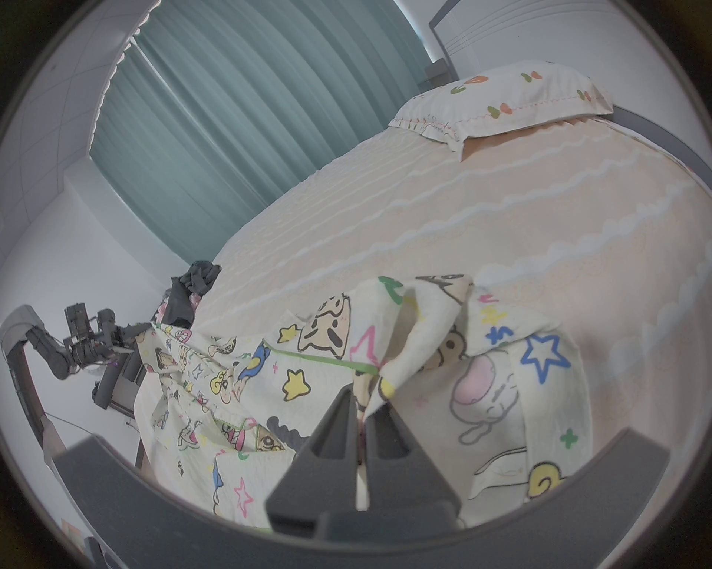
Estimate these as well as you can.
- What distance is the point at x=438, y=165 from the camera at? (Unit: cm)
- Roughly 25.6cm from the viewpoint.
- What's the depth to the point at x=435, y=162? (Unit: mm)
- 268mm.
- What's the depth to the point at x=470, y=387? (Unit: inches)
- Approximately 3.3in.
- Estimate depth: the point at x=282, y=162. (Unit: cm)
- 129.9cm from the camera.
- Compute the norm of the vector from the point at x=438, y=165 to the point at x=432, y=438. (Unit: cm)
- My estimate is 33.2cm.
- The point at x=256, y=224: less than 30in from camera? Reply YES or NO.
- NO
